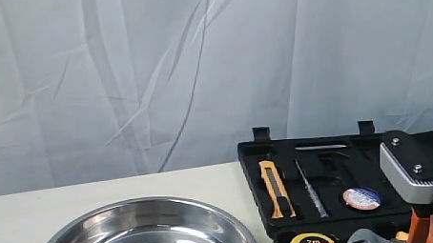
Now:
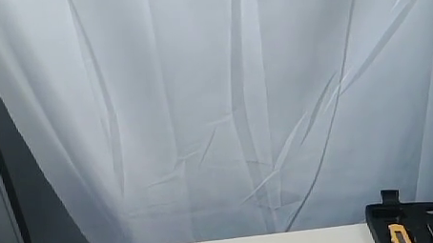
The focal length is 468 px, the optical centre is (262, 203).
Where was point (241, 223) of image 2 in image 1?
[109, 165]
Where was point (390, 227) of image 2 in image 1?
[261, 163]
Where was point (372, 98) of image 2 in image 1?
[239, 31]
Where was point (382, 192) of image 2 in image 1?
[254, 130]
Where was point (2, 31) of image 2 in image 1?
out of view
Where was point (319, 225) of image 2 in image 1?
[193, 165]
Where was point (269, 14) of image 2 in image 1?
out of view
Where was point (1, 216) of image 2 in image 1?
out of view
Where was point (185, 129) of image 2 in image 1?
[31, 59]
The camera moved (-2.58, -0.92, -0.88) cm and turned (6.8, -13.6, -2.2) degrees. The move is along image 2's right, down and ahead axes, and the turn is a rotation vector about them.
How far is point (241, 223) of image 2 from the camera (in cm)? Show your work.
Same point in image 1: (109, 165)
Lens distortion: small
Corrected for the turn = (109, 165) rotated by (-6.8, 13.6, 2.2) degrees = (226, 218)
Parallax in x = 226 − 241 = -15 px
Pixels from centre = 226 − 262 = -36 px
Depth = (focal length × move right − pixels from centre × move ahead) / parallax = (468 × (-2.58) − (-36) × (-0.88)) / (-15) = (-1207.44 − 31.68) / (-15) = -1239.12 / (-15) = 82.6 cm
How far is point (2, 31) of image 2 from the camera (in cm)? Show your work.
Same point in image 1: out of view, so can't triangulate
Depth ≈ 64.6 cm
